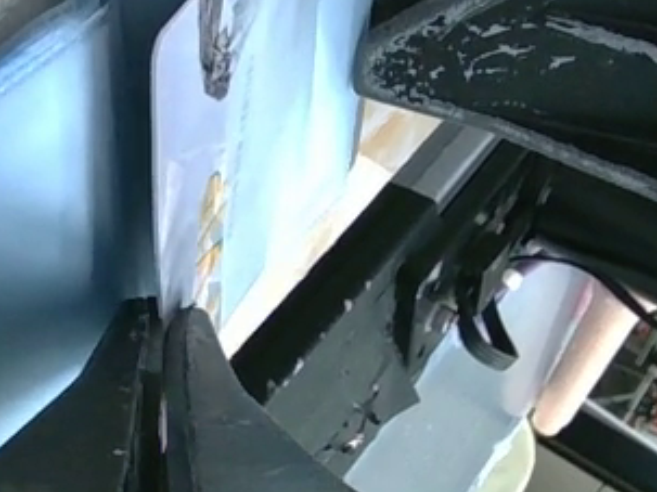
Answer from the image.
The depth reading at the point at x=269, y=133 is 0.164 m.
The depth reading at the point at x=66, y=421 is 0.092 m.
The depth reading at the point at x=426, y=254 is 0.315 m.
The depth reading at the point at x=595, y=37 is 0.162 m.
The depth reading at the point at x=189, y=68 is 0.123 m.
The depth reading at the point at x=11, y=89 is 0.102 m.
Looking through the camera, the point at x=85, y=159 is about 0.119 m away.
